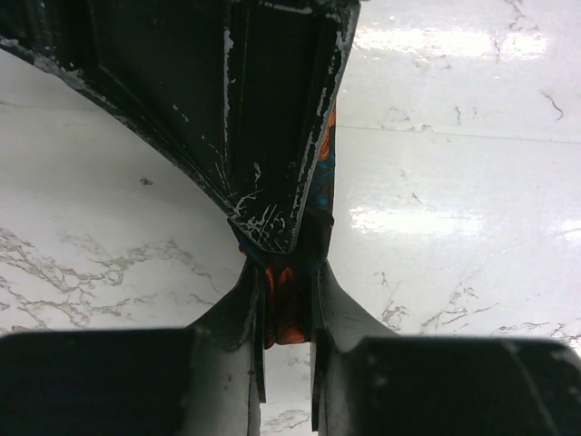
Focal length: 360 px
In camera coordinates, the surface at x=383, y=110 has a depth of 13.7 cm.
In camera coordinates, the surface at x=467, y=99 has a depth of 13.5 cm.
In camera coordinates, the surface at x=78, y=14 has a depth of 7.4 cm.
